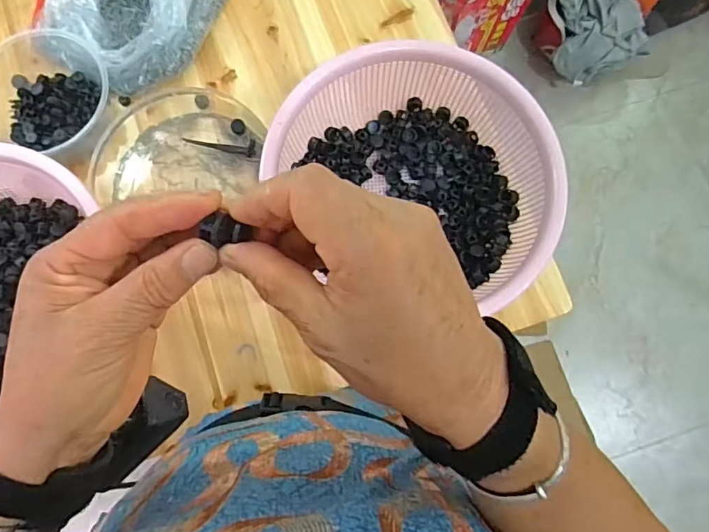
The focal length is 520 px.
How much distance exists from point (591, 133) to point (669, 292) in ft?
1.498

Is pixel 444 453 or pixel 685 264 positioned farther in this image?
pixel 685 264

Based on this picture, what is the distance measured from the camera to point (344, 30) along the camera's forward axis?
621 millimetres

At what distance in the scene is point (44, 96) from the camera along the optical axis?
560 mm

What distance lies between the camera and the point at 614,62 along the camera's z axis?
128.6 centimetres

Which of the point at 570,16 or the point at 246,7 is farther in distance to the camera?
the point at 570,16

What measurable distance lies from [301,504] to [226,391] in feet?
1.008

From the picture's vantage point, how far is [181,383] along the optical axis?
55.7 centimetres

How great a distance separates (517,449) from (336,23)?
0.554m

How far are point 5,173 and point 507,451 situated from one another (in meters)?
0.622

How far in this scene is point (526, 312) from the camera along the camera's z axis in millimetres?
579

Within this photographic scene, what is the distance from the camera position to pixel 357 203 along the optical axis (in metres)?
0.187

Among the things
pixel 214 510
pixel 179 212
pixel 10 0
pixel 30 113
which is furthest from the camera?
pixel 10 0

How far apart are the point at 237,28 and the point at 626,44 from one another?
110.0 centimetres

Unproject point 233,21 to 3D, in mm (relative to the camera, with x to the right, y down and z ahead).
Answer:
(-153, -308, 624)

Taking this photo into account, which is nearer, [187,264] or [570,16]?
[187,264]

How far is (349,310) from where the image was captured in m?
0.192

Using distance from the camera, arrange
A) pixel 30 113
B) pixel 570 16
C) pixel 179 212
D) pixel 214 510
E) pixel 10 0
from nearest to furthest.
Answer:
pixel 179 212
pixel 214 510
pixel 30 113
pixel 10 0
pixel 570 16

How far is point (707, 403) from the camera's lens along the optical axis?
4.466 feet

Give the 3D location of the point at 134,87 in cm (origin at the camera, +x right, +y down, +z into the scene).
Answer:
(-26.2, -21.2, 58.4)

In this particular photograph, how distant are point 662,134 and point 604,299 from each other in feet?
1.499

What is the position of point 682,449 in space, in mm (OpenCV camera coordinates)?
(767, 427, 1343)

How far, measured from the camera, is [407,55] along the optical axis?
1.686ft
